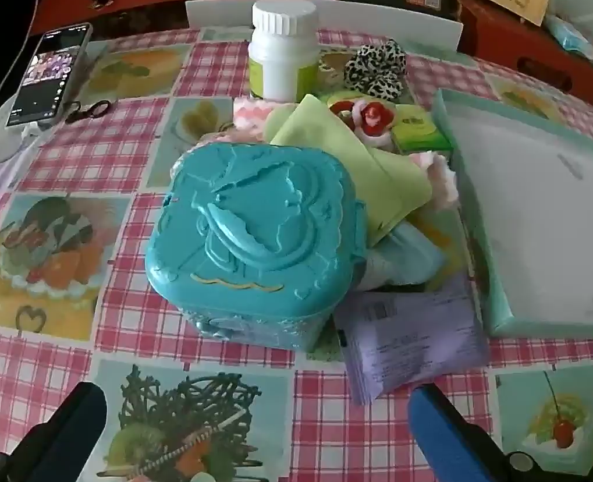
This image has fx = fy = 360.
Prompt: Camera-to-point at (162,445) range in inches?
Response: ~6.2 inches

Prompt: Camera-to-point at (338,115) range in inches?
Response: ~8.9 inches

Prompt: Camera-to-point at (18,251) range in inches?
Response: ~8.3 inches

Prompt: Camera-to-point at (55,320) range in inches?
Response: ~7.4 inches

